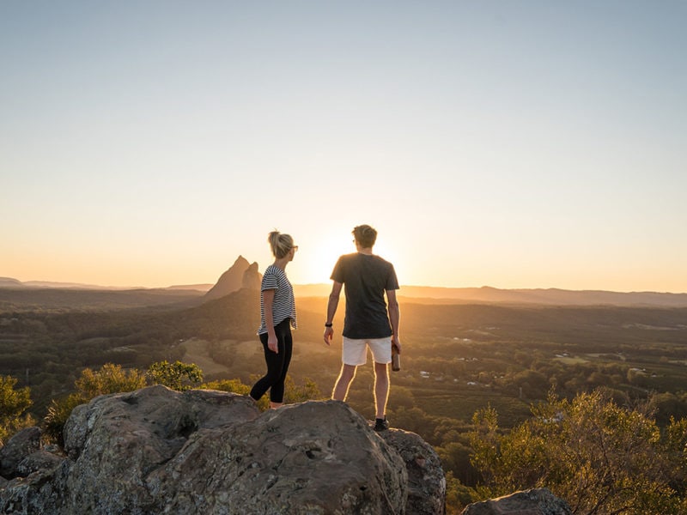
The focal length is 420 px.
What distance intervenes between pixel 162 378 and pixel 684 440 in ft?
129

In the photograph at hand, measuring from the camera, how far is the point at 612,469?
2431 cm

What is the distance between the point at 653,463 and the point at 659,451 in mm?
2773

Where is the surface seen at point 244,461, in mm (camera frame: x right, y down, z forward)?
(-1193, 2453, 5086)

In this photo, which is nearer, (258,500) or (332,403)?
(258,500)

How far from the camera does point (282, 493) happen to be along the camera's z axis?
446 centimetres

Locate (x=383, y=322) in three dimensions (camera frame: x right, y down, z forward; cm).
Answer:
(71, 115, 748)

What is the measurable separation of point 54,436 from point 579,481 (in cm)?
3147

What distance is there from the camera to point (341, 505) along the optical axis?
4.32 m

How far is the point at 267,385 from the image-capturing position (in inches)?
301

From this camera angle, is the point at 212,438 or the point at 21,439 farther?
the point at 21,439

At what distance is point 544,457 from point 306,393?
19.7 meters

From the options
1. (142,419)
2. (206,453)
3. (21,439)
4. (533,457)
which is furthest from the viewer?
(533,457)

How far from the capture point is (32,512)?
616 cm

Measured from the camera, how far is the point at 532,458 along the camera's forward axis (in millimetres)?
24297

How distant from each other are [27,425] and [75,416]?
138 ft

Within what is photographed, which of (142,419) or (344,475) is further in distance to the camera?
(142,419)

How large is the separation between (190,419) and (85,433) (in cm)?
166

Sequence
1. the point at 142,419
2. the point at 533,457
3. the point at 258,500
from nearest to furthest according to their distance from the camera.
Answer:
the point at 258,500, the point at 142,419, the point at 533,457

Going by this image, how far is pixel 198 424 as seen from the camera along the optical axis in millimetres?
7020

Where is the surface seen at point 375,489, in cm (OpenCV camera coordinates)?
(36, 257, 468)

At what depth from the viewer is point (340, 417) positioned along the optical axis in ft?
18.5

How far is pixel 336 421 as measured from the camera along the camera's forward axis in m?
5.56
